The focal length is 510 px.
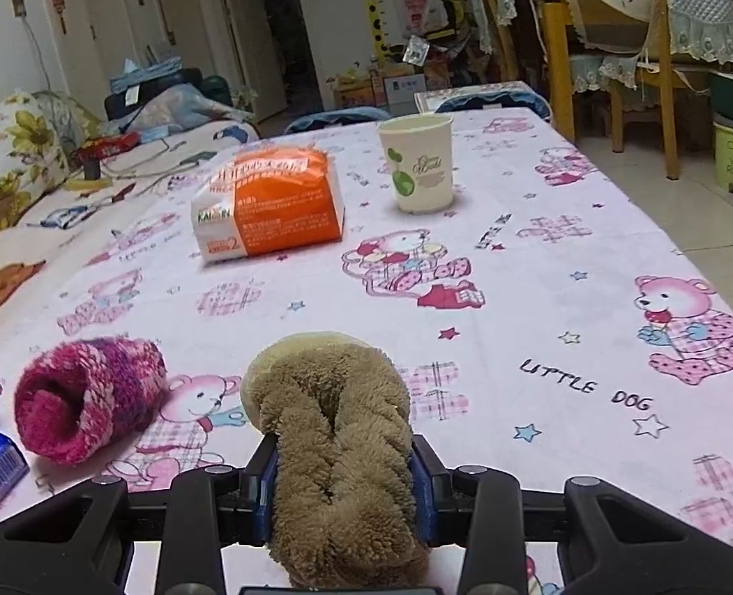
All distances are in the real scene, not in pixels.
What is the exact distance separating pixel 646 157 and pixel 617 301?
1.923m

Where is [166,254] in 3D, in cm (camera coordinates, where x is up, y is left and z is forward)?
(4.4, 19.7, 48.6)

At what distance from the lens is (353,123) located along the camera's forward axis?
959 mm

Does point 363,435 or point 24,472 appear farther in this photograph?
point 24,472

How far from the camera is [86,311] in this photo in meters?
0.404

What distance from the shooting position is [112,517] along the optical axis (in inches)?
2.79

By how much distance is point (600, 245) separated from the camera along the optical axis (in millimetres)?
348

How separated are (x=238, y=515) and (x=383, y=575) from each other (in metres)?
0.036

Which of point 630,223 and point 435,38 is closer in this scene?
point 630,223

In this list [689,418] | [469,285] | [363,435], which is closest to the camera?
[363,435]

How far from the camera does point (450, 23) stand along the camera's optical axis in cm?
356.5

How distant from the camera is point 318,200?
0.408 meters

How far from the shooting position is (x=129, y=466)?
9.00 inches

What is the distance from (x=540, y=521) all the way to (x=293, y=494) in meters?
0.051

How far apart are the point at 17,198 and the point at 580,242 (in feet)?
4.643

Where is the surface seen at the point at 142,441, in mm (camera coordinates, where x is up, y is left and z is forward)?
(-75, 117, 246)

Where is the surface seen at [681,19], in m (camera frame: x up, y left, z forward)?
(0.909, -1.028, 1.272)

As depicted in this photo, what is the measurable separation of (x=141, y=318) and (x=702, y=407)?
0.370 meters

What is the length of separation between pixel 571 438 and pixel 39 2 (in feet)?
8.090

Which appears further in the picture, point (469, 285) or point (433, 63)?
point (433, 63)

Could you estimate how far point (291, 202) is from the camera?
0.409 metres

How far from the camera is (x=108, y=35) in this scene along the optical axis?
8.067 feet

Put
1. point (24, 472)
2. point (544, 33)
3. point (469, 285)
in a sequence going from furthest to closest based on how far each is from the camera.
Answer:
point (544, 33) > point (469, 285) > point (24, 472)
